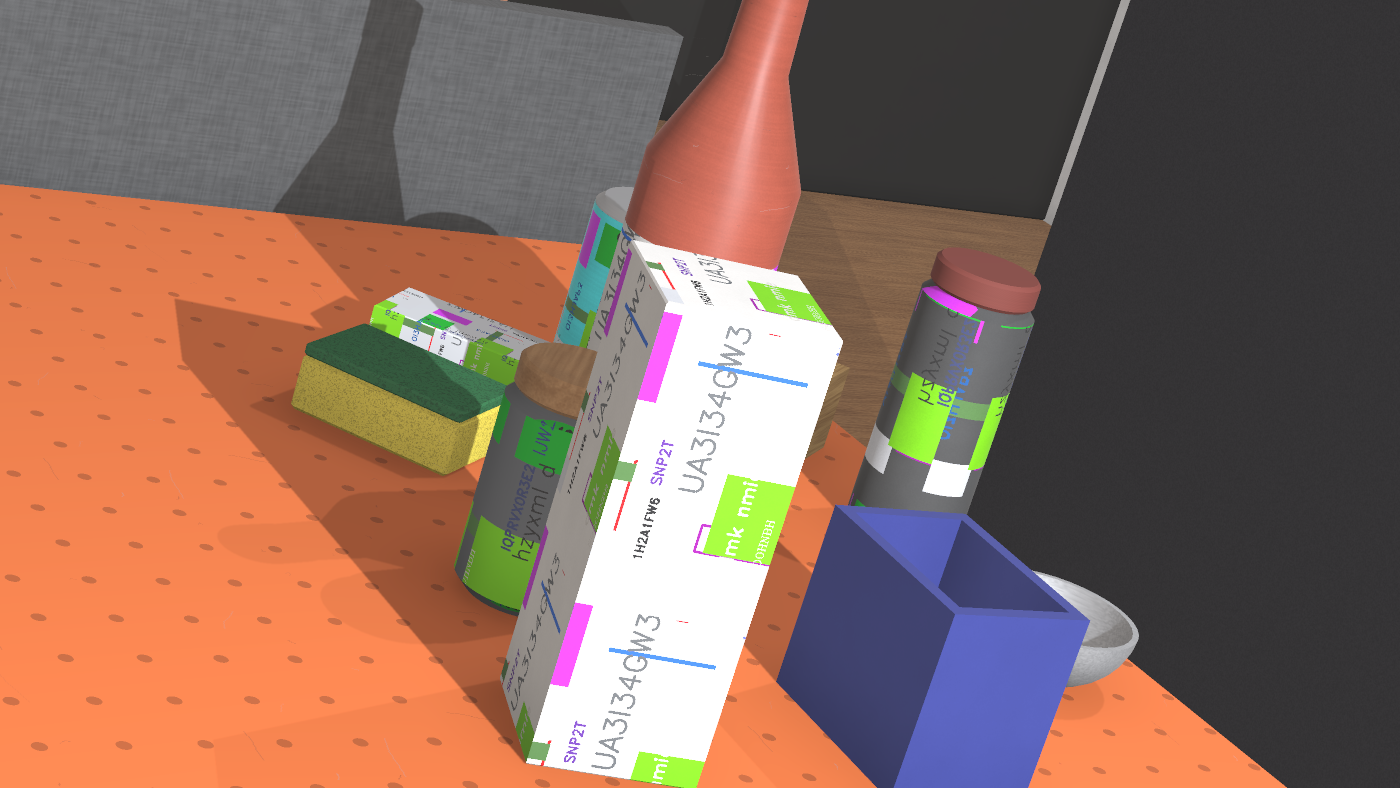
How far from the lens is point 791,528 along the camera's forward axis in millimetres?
1468

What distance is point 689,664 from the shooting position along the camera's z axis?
1.14m

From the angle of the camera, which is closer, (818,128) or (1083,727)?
(1083,727)

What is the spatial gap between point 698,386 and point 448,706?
7.16 inches

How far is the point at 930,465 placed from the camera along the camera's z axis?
1465 mm

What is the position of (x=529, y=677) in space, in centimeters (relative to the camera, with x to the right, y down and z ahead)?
(-6.9, 11.5, 116.0)

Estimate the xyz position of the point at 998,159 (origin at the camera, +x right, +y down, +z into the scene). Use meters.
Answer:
(0.498, -0.391, 4.782)

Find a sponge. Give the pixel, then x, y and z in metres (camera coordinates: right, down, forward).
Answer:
(399, 397), at (-0.146, 0.002, 1.396)

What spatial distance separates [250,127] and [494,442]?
499 mm

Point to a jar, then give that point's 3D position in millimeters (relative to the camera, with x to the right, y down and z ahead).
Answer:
[948,384], at (126, -5, 1451)

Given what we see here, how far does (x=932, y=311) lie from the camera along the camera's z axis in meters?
1.45

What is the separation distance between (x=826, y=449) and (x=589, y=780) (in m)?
0.48

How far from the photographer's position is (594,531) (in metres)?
1.11

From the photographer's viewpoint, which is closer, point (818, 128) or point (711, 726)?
point (711, 726)

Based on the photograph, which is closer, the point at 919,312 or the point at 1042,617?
the point at 1042,617

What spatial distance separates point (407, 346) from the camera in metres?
1.45

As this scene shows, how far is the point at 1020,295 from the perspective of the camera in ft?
4.73

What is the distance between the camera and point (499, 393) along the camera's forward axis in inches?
56.02

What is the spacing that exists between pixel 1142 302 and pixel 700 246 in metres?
0.71
